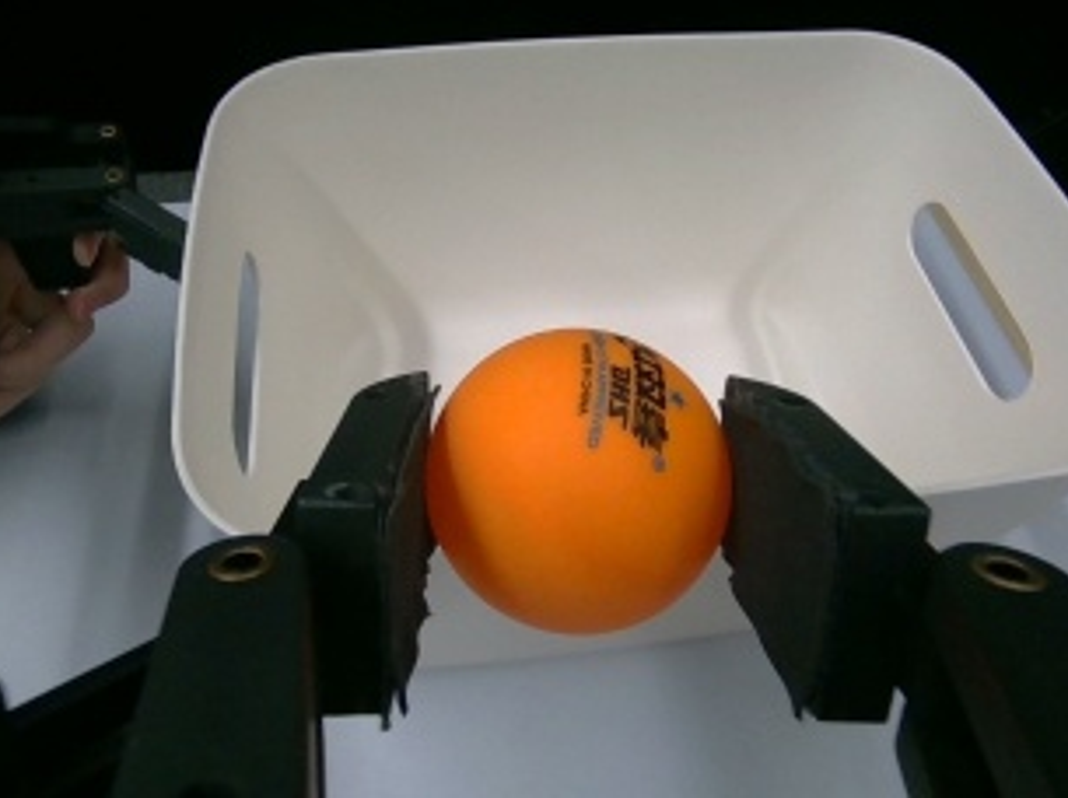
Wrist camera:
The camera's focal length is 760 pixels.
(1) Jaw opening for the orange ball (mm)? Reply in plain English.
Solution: My estimate is 32 millimetres.
